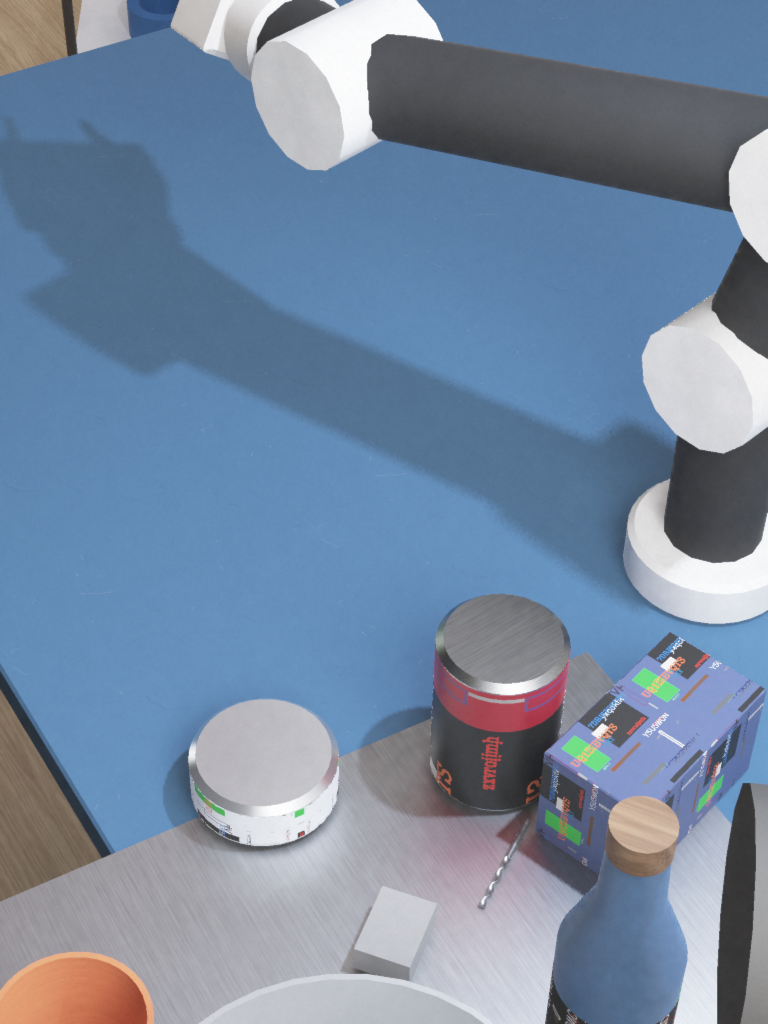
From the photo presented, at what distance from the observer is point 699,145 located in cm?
103.1

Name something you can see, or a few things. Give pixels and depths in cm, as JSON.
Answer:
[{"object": "bottle", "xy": [623, 928], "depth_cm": 85.9}, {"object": "can", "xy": [264, 772], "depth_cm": 109.6}]

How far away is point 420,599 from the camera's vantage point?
1242mm

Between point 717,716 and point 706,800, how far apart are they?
2.27 inches

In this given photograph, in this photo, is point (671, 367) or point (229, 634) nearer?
point (671, 367)

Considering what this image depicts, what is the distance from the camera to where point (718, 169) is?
1028 mm

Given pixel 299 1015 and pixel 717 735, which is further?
pixel 717 735

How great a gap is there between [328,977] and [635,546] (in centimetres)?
42.0

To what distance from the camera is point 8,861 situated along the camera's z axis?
2102mm

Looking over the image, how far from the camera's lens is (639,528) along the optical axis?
1241 mm

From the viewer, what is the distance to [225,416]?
1364mm

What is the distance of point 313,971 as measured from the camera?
1045 millimetres

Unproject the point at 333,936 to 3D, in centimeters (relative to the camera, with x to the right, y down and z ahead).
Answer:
(-2.7, 23.0, 106.1)

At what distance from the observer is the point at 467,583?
1253 mm

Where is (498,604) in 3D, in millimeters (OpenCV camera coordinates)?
(63, 51, 1088)

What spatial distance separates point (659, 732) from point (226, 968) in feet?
0.873

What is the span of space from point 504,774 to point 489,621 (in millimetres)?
88

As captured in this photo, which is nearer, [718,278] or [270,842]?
[270,842]
